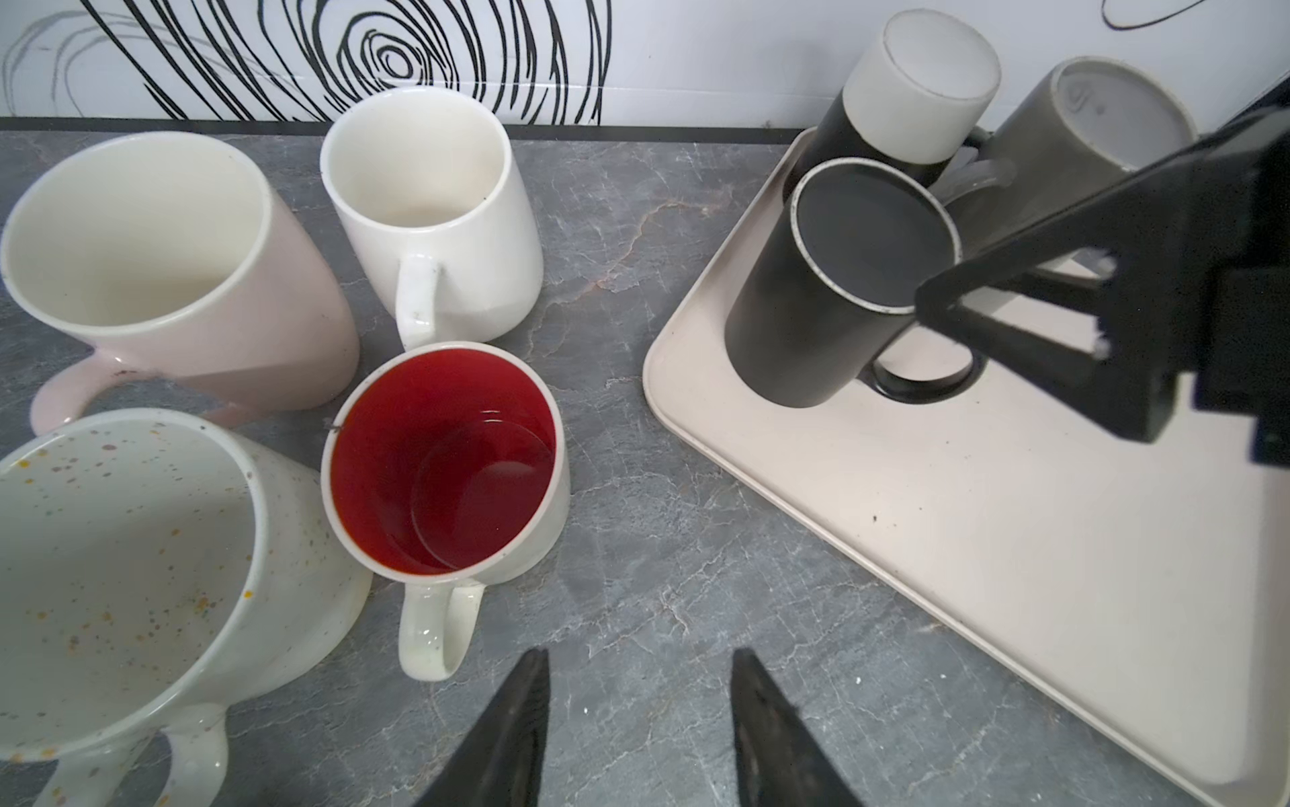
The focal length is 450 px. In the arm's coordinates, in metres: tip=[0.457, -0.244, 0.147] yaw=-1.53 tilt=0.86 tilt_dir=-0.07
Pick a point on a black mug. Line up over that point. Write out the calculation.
Black mug: pixel (824, 300)
Going straight down, the gripper lands at: (600, 635)
Error right in the image ≈ 0.088 m
Error up in the image ≈ 0.126 m
Image right, in the arm's axes = (cos(yaw), sin(yaw)) = (cos(-1.53), sin(-1.53)) = (0.041, -0.999)
Image up, in the arm's axes = (-sin(yaw), cos(yaw)) = (0.999, 0.041)
Move = error right * image right + error up * image up = 0.088 * (0.041, -0.999) + 0.126 * (0.999, 0.041) = (0.129, -0.083) m
New position = tip + move = (0.457, -0.244) + (0.129, -0.083) = (0.586, -0.327) m
Distance to move = sqrt(0.129^2 + (-0.083)^2) = 0.153 m
Already lined up (within 0.02 m)? 0.153 >= 0.02, so no
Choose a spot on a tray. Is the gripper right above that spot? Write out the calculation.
Tray: pixel (979, 522)
Going straight down, the gripper lands at: (600, 635)
Error right in the image ≈ 0.217 m
Error up in the image ≈ 0.052 m
Image right, in the arm's axes = (cos(yaw), sin(yaw)) = (cos(-1.53), sin(-1.53)) = (0.041, -0.999)
Image up, in the arm's axes = (-sin(yaw), cos(yaw)) = (0.999, 0.041)
Move = error right * image right + error up * image up = 0.217 * (0.041, -0.999) + 0.052 * (0.999, 0.041) = (0.061, -0.215) m
New position = tip + move = (0.457, -0.244) + (0.061, -0.215) = (0.518, -0.459) m
Distance to move = sqrt(0.061^2 + (-0.215)^2) = 0.223 m
Lined up (within 0.02 m)? 0.223 >= 0.02, so no
